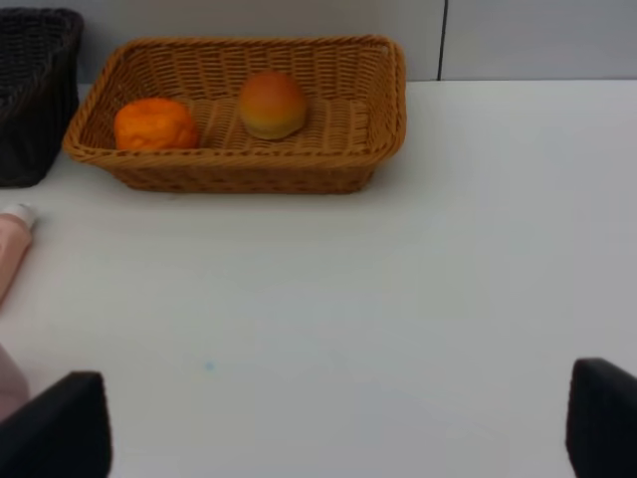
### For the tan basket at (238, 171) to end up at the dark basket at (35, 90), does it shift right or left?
Left.

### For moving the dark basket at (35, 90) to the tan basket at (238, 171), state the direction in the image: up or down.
Down.

